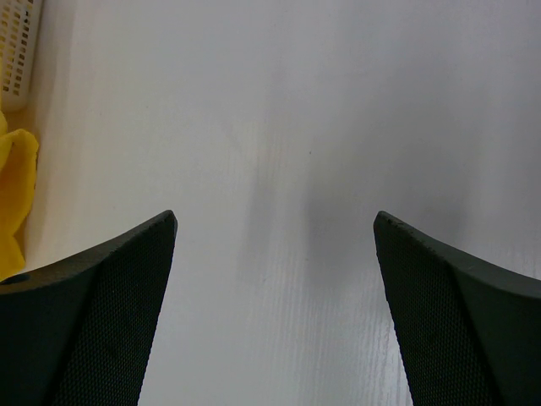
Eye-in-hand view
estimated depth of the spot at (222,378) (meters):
0.27
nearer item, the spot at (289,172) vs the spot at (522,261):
spot at (522,261)
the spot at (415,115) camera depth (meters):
0.23
